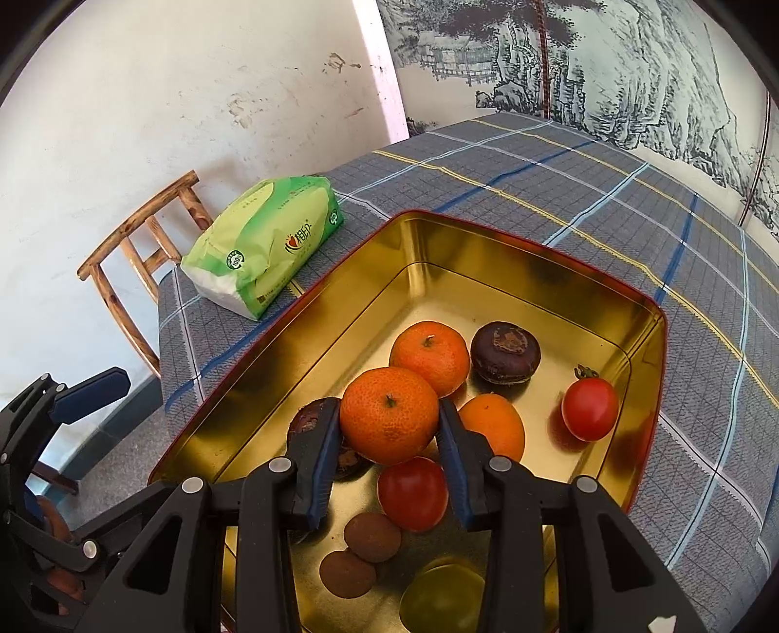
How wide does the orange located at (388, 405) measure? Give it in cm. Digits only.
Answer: 3.6
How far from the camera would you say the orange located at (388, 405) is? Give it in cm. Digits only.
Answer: 10.2
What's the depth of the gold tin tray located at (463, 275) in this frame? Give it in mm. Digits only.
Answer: 202
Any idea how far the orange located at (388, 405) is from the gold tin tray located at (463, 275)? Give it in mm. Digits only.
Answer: 130
